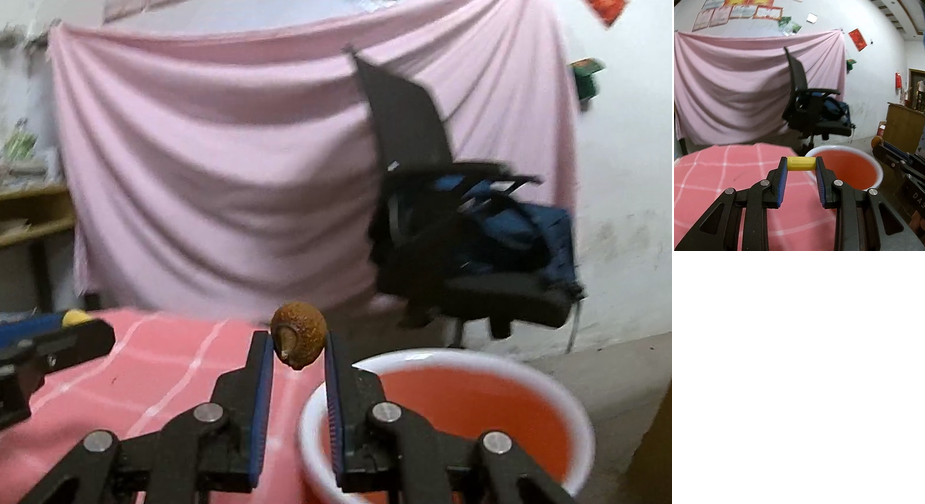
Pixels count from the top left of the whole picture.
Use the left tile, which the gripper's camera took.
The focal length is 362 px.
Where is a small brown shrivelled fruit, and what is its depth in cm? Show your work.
Pixel: (298, 342)
Endpoints: (292, 301), (307, 366)
Size in the image = sqrt((307 - 292)^2 + (366 - 301)^2) = 67 px
Actual size: about 2.3 cm
Distance from the camera = focal length * actual size / size in the image = 362 * 2.3 / 67 = 12.4 cm
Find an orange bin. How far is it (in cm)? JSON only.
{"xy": [455, 410], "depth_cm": 37.4}
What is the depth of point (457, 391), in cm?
37.8
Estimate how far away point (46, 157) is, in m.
1.088
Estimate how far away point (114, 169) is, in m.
1.089
